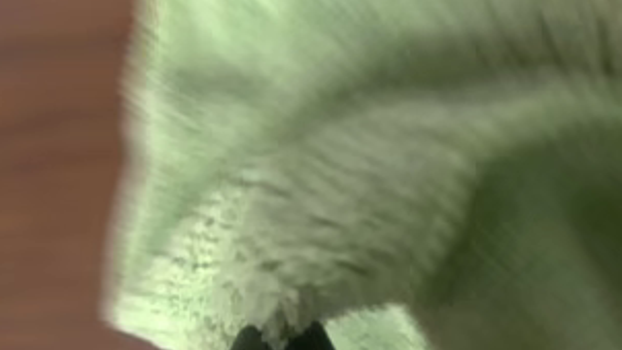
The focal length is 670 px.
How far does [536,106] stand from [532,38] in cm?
1.4

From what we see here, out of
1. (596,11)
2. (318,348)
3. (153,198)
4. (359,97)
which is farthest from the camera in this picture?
(153,198)

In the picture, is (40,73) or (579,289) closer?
(579,289)

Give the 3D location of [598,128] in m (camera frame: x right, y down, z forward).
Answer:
(0.049, -0.008, 0.117)

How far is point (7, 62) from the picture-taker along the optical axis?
188 mm

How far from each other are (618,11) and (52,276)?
0.495 feet

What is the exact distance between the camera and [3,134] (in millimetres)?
189

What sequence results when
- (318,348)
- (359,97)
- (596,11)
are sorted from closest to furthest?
(318,348), (596,11), (359,97)

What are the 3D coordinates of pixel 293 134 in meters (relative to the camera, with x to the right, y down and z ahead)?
(-0.004, -0.009, 0.147)

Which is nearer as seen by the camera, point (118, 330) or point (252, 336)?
point (252, 336)

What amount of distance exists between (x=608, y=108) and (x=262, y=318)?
6.9 centimetres

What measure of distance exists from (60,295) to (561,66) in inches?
5.42

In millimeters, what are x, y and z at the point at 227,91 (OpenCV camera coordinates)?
(-20, -20, 158)

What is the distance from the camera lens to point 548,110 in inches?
4.71

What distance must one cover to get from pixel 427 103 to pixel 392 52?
0.015 meters

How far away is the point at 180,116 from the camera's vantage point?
164mm

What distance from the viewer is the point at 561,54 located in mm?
123

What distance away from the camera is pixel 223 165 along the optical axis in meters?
0.156

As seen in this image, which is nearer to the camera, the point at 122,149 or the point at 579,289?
the point at 579,289

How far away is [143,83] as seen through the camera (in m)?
0.169

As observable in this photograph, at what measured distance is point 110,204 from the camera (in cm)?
17.4

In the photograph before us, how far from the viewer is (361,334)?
140mm
